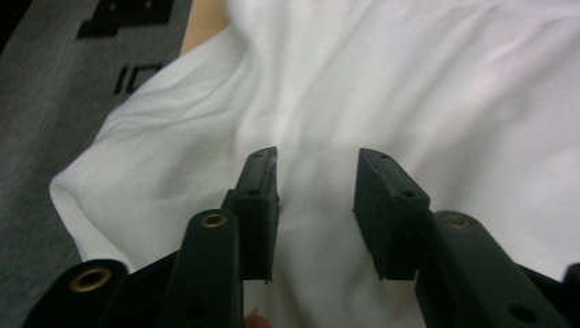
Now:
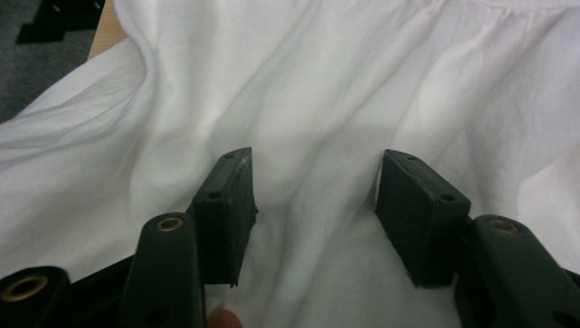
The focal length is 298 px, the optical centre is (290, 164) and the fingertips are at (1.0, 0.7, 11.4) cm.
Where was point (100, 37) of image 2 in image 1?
[191, 32]
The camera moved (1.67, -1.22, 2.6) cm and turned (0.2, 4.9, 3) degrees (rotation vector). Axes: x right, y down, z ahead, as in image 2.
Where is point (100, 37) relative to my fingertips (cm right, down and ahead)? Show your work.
In image 1: (191, 32)
Lens distortion: small
With the camera's turn undone = (191, 32) rotated by (-0.2, -4.9, -3) degrees = (155, 35)
Shift in x = 155 - 100 = 55 px
Pixels from centre = 155 - 290 = -135 px
Depth = (focal length * move right - pixels from centre * move ahead) / shift = (298 * 1.67 - (-135) * 2.6) / 55 = (497.66 - (-351)) / 55 = 848.66 / 55 = 15.4 cm
Right of the camera = (x - centre x) * depth / focal length = (100 - 290) * 15.4 / 298 = -9.8 cm
Down from the camera = (y - centre y) * depth / focal length = (37 - 164) * 15.4 / 298 = -6.6 cm
Offset = (right, down, depth) - fingertips = (-9.8, -6.6, 15.4) - (1.0, 0.7, 11.4) = (-10.8, -7.3, 4.0) cm
Is that point where the fingertips would close? no
